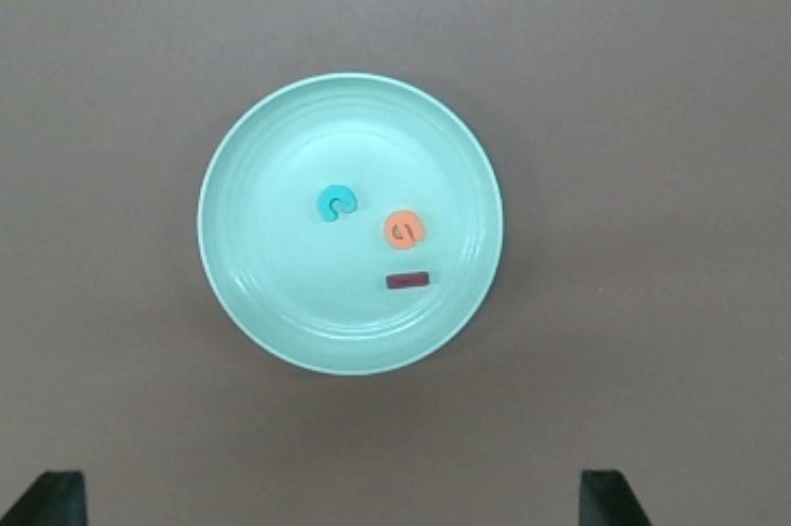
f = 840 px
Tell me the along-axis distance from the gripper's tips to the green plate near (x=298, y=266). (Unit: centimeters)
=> 39.3 centimeters.
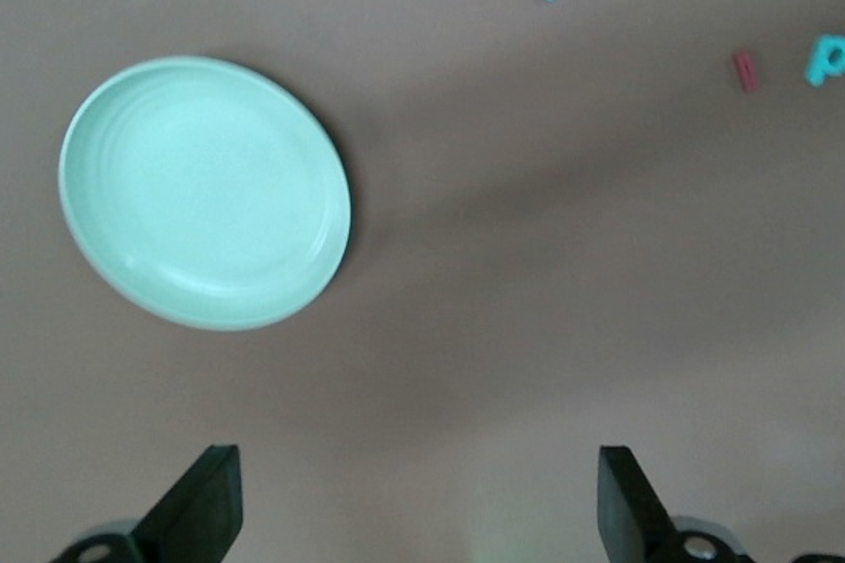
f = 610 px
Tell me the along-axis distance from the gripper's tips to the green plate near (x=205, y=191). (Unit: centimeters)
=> 27.2 centimeters.
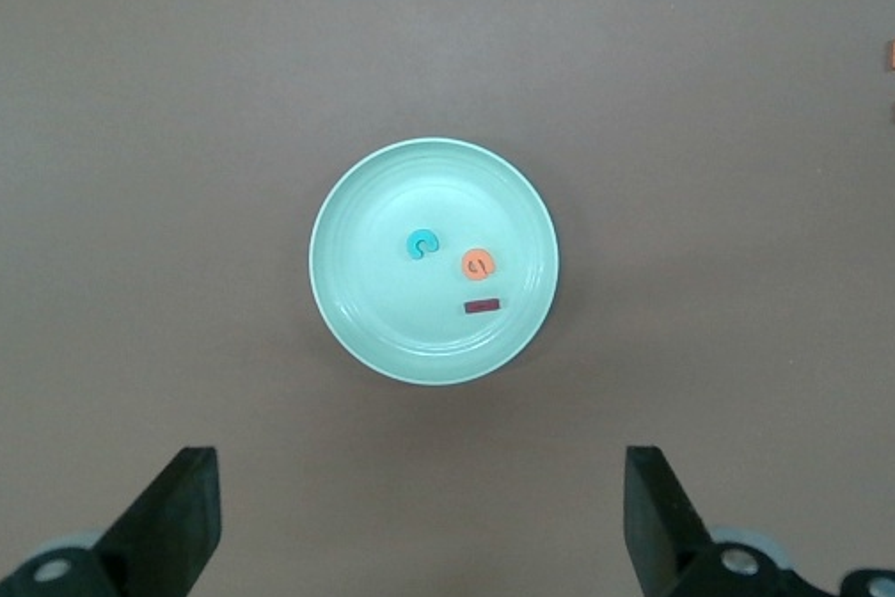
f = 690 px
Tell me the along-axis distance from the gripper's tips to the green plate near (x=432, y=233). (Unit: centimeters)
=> 39.8 centimeters.
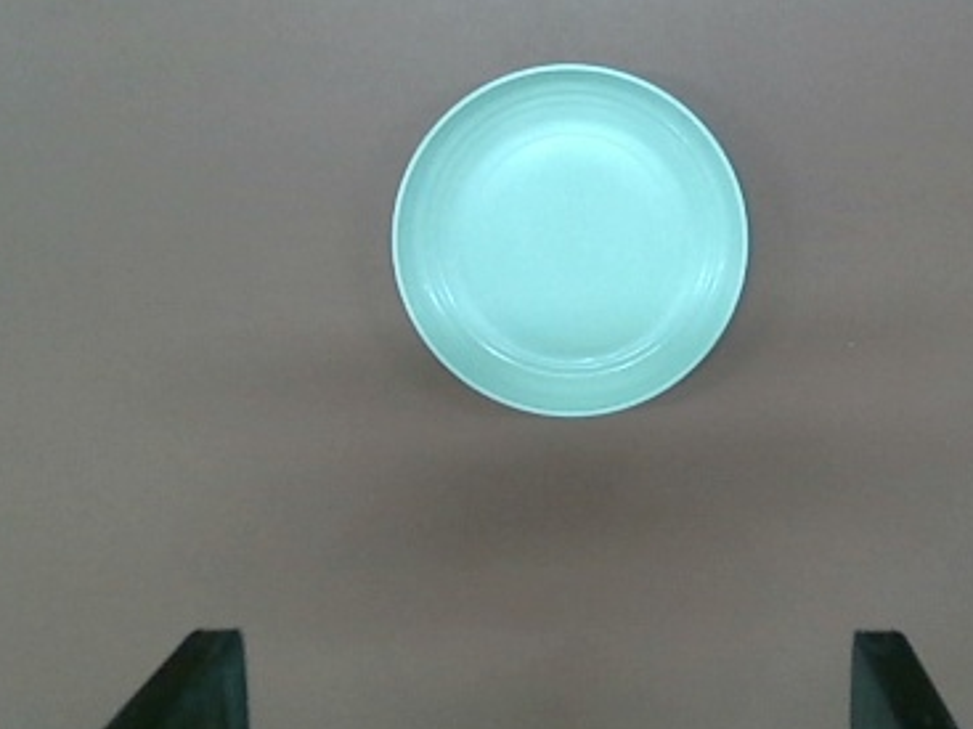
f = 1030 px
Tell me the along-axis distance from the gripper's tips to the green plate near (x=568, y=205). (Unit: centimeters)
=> 42.9 centimeters.
